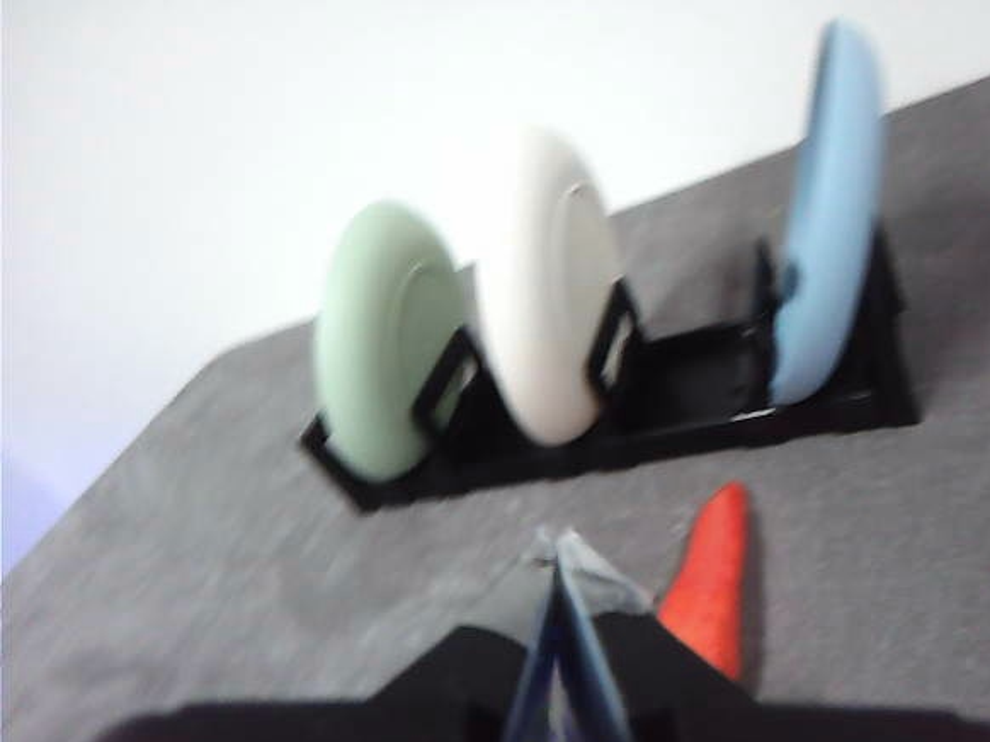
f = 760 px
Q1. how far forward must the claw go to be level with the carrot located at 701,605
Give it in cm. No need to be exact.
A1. 17

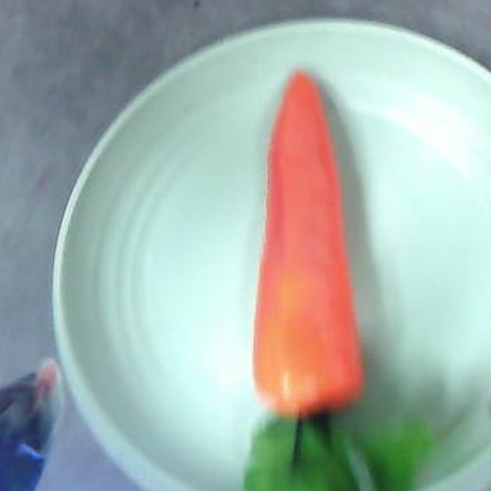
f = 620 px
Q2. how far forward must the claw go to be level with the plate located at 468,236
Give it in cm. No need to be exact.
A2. 11

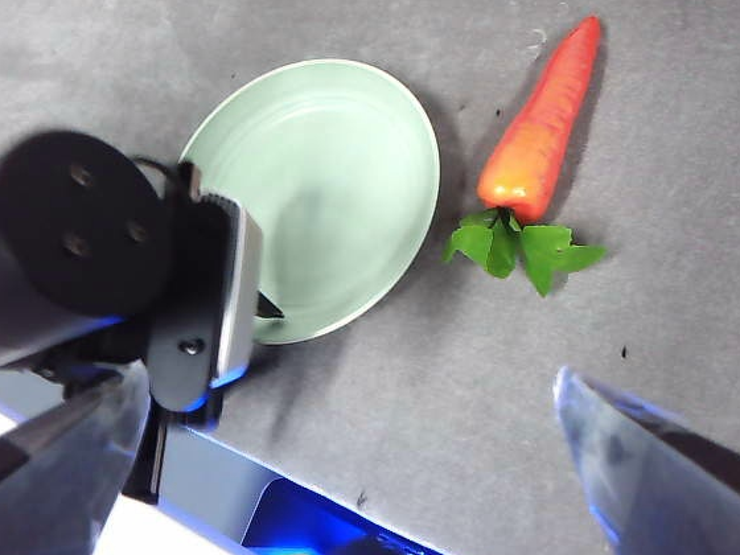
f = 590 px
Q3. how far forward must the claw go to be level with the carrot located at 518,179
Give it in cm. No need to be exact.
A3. 20

